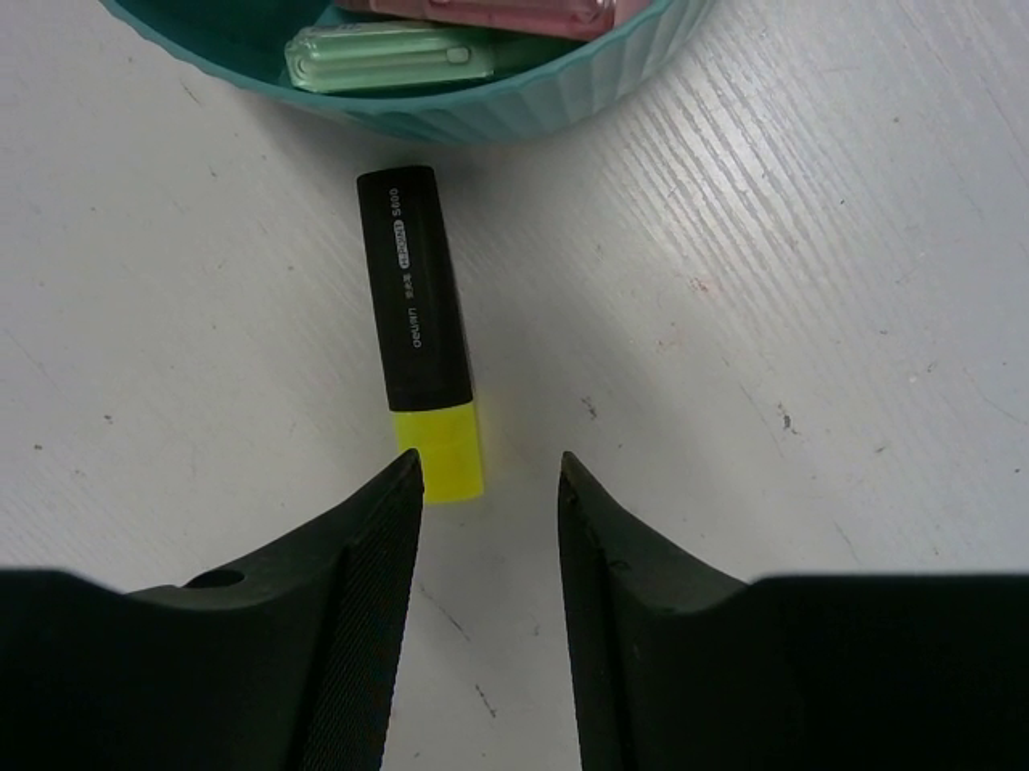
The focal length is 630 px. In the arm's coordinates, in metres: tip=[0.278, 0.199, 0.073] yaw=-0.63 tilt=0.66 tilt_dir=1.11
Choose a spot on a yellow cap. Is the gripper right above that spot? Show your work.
Yellow cap: at (446, 448)
Spot straight below the gripper: (520, 399)
Error right in the image: about -0.022 m
Error up in the image: about -0.014 m
Image right, in the arm's axes = (cos(yaw), sin(yaw)) = (cos(-0.63), sin(-0.63)) = (0.808, -0.589)
Image up, in the arm's axes = (-sin(yaw), cos(yaw)) = (0.589, 0.808)
Move = error right * image right + error up * image up = -0.022 * (0.808, -0.589) + (-0.014) * (0.589, 0.808) = (-0.026, 0.002) m
Target = tip + move = (0.278, 0.199) + (-0.026, 0.002) = (0.252, 0.201) m
Length of the move = sqrt((-0.026)^2 + 0.002^2) = 0.026 m
Lined up (within 0.02 m)? 0.026 >= 0.02, so no
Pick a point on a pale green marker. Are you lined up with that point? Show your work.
Pale green marker: at (386, 58)
Spot straight below the gripper: (520, 399)
Error right in the image: about -0.024 m
Error up in the image: about 0.091 m
Image right, in the arm's axes = (cos(yaw), sin(yaw)) = (cos(-0.63), sin(-0.63)) = (0.808, -0.589)
Image up, in the arm's axes = (-sin(yaw), cos(yaw)) = (0.589, 0.808)
Move = error right * image right + error up * image up = -0.024 * (0.808, -0.589) + 0.091 * (0.589, 0.808) = (0.034, 0.088) m
Target = tip + move = (0.278, 0.199) + (0.034, 0.088) = (0.312, 0.287) m
Length of the move = sqrt(0.034^2 + 0.088^2) = 0.094 m
Lined up (within 0.02 m)? 0.094 >= 0.02, so no
